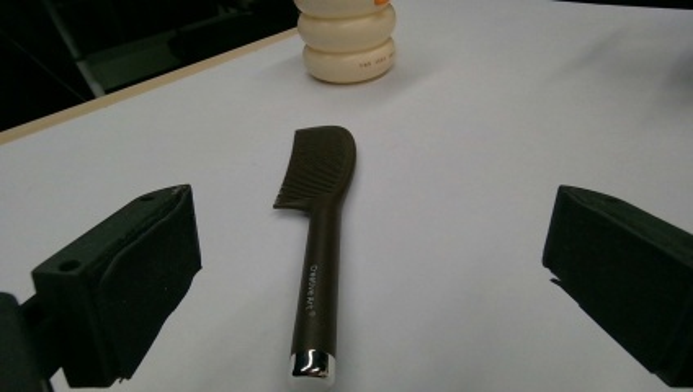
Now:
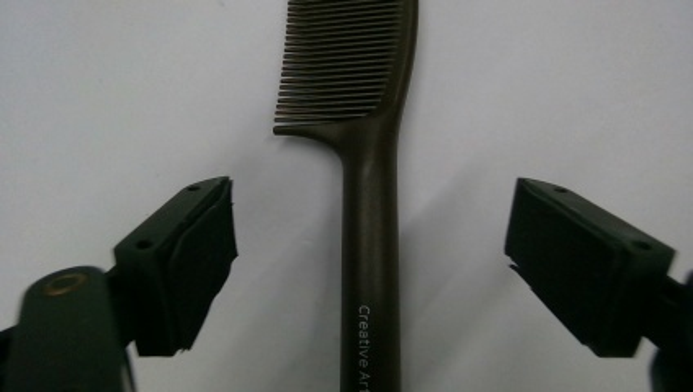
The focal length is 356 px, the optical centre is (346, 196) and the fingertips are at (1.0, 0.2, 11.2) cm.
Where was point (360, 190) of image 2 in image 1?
[317, 222]
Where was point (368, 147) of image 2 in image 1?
[324, 206]
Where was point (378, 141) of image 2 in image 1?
[330, 203]
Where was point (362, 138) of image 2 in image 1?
[320, 201]
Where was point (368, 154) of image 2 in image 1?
[324, 209]
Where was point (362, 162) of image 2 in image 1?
[320, 211]
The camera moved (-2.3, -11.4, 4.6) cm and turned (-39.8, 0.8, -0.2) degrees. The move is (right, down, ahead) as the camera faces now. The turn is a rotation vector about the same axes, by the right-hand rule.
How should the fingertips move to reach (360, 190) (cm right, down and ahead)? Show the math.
In image 1: (317, 222)
Lens distortion: small
Corrected for the turn = (317, 222) rotated by (39.8, -0.8, 0.2) degrees = (305, -59)
Parallax in y = -59 - 190 = -249 px
Pixels from centre = -59 - 196 = -255 px
Depth = (focal length * move down - pixels from centre * move ahead) / parallax = (356 * (-11.4) - (-255) * 4.6) / (-249) = (-4058.4 - (-1173)) / (-249) = -2885.4 / (-249) = 11.6 cm
Right of the camera = (x - centre x) * depth / focal length = (360 - 346) * 11.6 / 356 = 0.5 cm
Down from the camera = (y - centre y) * depth / focal length = (190 - 196) * 11.6 / 356 = -0.2 cm
Offset = (right, down, depth) - fingertips = (0.5, -0.2, 11.6) - (1.0, 0.2, 11.2) = (-0.5, -0.4, 0.4) cm
If I closed now, would that point be between the fingertips? maybe
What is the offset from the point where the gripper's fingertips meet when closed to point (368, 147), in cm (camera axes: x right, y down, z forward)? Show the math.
In image 1: (324, 206)
Lens distortion: small
Corrected for the turn = (324, 206) rotated by (39.8, -0.8, 0.2) degrees = (313, -84)
Parallax in y = -84 - 147 = -231 px
Pixels from centre = -84 - 196 = -280 px
Depth = (focal length * move down - pixels from centre * move ahead) / parallax = (356 * (-11.4) - (-280) * 4.6) / (-231) = (-4058.4 - (-1288)) / (-231) = -2770.4 / (-231) = 12.0 cm
Right of the camera = (x - centre x) * depth / focal length = (368 - 346) * 12.0 / 356 = 0.7 cm
Down from the camera = (y - centre y) * depth / focal length = (147 - 196) * 12.0 / 356 = -1.7 cm
Offset = (right, down, depth) - fingertips = (0.7, -1.7, 12.0) - (1.0, 0.2, 11.2) = (-0.3, -1.9, 0.8) cm
If I closed now, would that point be between the fingertips? maybe
